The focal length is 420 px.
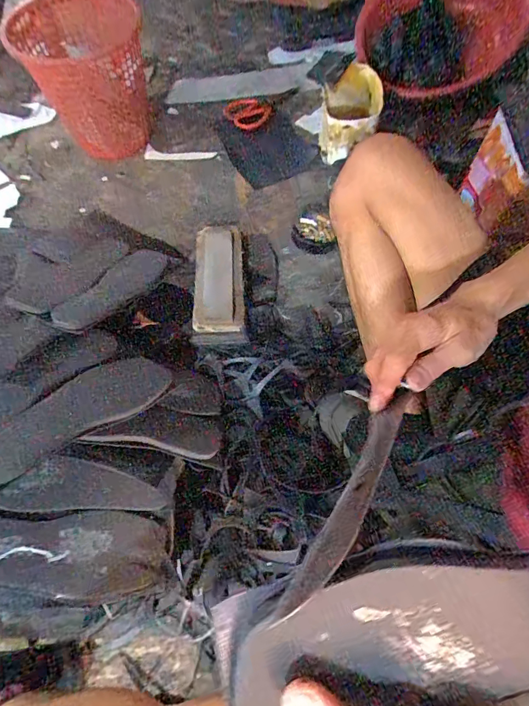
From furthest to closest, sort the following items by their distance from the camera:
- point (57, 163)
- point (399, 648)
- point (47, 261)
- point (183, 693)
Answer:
point (57, 163), point (47, 261), point (183, 693), point (399, 648)

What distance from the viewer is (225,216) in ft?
2.693

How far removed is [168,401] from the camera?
62.3 cm

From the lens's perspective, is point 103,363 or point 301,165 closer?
point 103,363

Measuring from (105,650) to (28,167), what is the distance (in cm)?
97.9

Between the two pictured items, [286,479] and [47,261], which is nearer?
[286,479]

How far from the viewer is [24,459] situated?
51.2 cm

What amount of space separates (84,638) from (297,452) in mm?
370

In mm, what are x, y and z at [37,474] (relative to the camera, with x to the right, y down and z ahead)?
(-282, 151, 516)

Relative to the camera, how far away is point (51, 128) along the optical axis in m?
1.029

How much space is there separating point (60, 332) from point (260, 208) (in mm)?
459

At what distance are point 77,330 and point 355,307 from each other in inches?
15.94

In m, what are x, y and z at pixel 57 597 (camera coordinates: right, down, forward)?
(-0.246, 0.290, 0.493)

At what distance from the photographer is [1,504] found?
496 millimetres

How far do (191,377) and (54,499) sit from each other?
0.247 meters

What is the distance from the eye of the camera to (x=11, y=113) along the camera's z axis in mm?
1044

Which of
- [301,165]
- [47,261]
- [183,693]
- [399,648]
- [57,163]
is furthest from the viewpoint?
[57,163]

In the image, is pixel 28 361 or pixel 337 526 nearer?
pixel 337 526

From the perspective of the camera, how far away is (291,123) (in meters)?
0.908

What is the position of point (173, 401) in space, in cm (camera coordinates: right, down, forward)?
(-13.7, 7.3, 62.5)

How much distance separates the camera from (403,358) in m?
0.346

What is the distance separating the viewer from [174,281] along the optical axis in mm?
750

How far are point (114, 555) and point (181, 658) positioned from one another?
15.8cm
